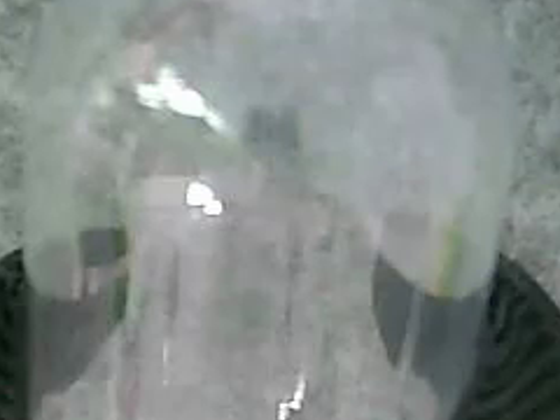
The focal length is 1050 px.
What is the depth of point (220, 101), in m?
0.107
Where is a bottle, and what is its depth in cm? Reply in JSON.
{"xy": [271, 141], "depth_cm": 10.8}
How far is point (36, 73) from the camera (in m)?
0.116
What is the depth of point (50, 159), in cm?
11.5
